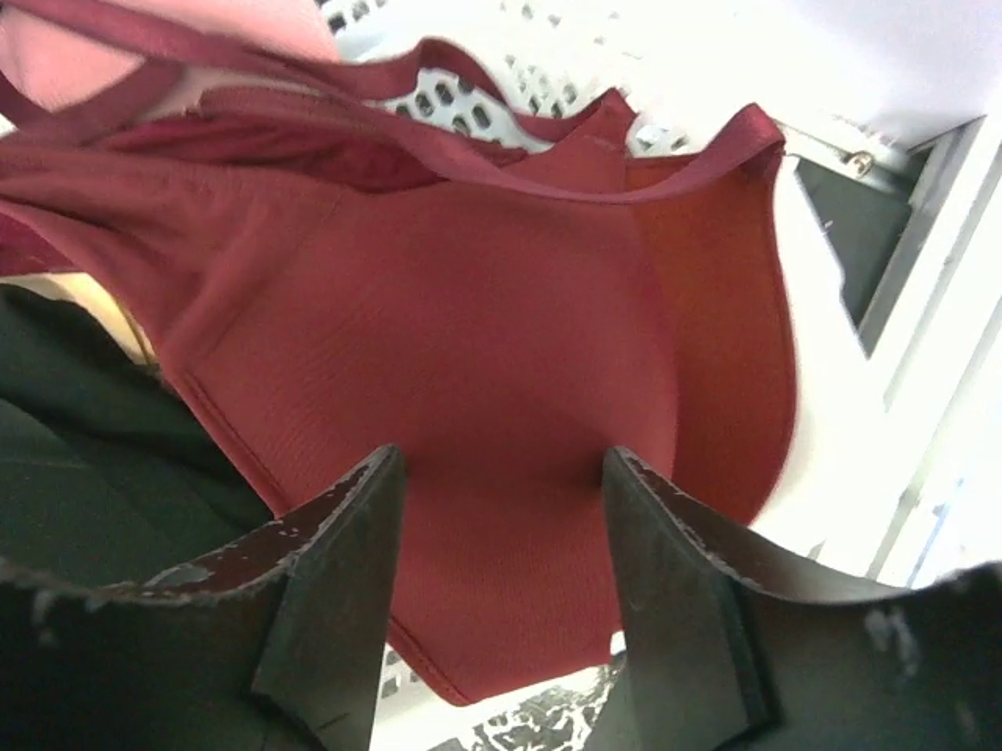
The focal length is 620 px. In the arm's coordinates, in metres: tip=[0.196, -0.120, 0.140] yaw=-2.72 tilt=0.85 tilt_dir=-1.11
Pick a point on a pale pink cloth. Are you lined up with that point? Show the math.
Pale pink cloth: pixel (82, 66)
Spot straight below the gripper: (503, 454)
Gap right in the image ≈ -0.137 m
Gap up in the image ≈ 0.122 m
Image right, in the arm's axes = (cos(yaw), sin(yaw)) = (cos(-2.72), sin(-2.72)) = (-0.912, -0.409)
Image up, in the arm's axes = (-sin(yaw), cos(yaw)) = (0.409, -0.912)
Move = gap right · image right + gap up · image up = -0.137 · (-0.912, -0.409) + 0.122 · (0.409, -0.912) = (0.175, -0.055) m
Goal = tip + move = (0.196, -0.120) + (0.175, -0.055) = (0.371, -0.175) m
Length of the move = √(0.175² + (-0.055)²) = 0.183 m
Lined up (within 0.02 m)? 0.183 ≥ 0.02, so no
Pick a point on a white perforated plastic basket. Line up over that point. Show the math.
White perforated plastic basket: pixel (515, 86)
Spot straight below the gripper: (503, 454)
Gap right in the image ≈ 0.002 m
Gap up in the image ≈ 0.133 m
Image right, in the arm's axes = (cos(yaw), sin(yaw)) = (cos(-2.72), sin(-2.72)) = (-0.912, -0.409)
Image up, in the arm's axes = (-sin(yaw), cos(yaw)) = (0.409, -0.912)
Move = gap right · image right + gap up · image up = 0.002 · (-0.912, -0.409) + 0.133 · (0.409, -0.912) = (0.053, -0.122) m
Goal = tip + move = (0.196, -0.120) + (0.053, -0.122) = (0.249, -0.242) m
Length of the move = √(0.053² + (-0.122)²) = 0.133 m
Already lined up (within 0.02 m)? 0.133 ≥ 0.02, so no
